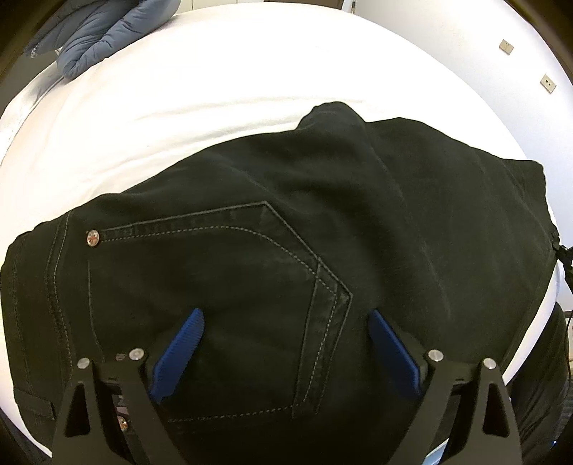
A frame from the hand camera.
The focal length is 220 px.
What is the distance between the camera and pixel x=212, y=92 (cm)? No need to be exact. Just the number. 29
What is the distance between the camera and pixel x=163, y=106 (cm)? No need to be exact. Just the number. 28
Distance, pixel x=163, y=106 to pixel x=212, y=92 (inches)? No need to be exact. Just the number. 4
